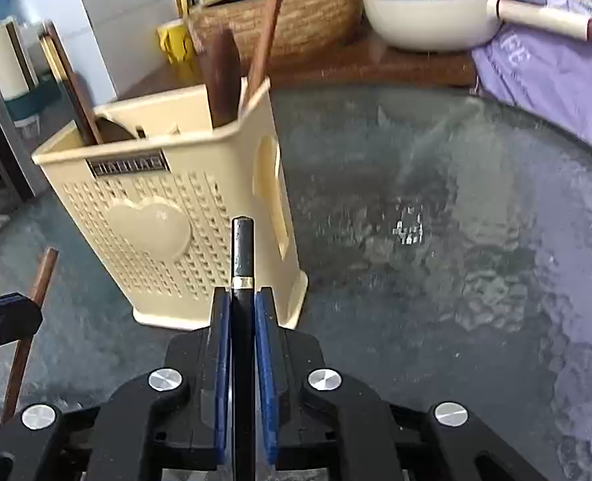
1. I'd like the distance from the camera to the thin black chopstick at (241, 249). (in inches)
5.0 in
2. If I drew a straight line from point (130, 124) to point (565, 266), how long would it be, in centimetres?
33.7 cm
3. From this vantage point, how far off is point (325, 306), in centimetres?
29.3 cm
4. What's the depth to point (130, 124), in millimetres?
258 mm
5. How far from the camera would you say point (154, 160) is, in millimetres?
193 mm
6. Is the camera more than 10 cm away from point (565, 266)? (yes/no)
yes
